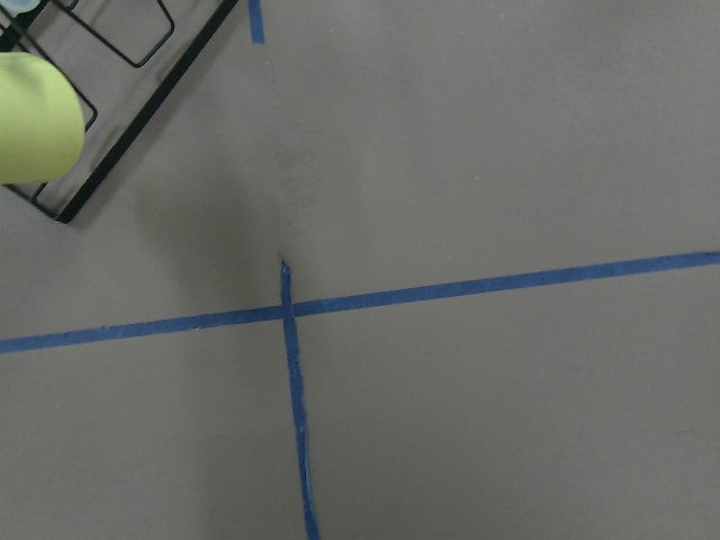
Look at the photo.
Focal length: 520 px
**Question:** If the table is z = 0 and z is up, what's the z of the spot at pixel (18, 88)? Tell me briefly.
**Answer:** It's 124mm up.

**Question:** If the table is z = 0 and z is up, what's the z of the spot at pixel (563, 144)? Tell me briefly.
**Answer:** Its height is 0mm.

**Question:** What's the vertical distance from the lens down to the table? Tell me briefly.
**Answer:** It's 376mm up.

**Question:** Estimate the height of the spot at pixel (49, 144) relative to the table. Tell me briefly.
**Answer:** It's 103mm up.

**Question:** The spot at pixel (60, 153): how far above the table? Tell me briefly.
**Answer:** Its height is 94mm.

